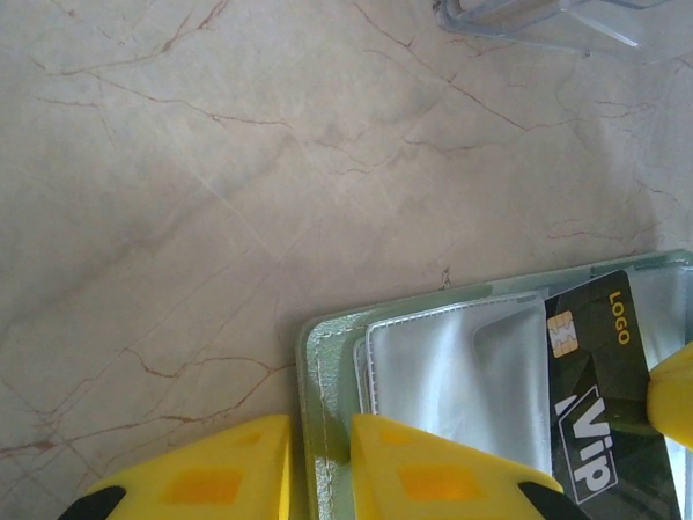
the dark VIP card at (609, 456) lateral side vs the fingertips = right
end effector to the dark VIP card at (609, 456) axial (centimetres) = 2.3
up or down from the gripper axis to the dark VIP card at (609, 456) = down
